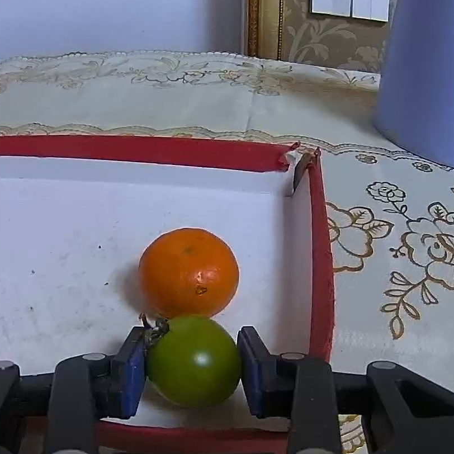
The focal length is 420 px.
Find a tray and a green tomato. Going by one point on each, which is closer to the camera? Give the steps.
Tray: pixel (16, 241), depth ≈ 24.2 cm
Green tomato: pixel (193, 365), depth ≈ 12.0 cm
Comparison: 12.0 < 24.2
Closer: green tomato
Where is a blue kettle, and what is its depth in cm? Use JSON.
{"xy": [450, 103], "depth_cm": 29.5}
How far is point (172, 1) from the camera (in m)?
0.829
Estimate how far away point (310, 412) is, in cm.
7.0
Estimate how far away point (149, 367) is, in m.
0.127
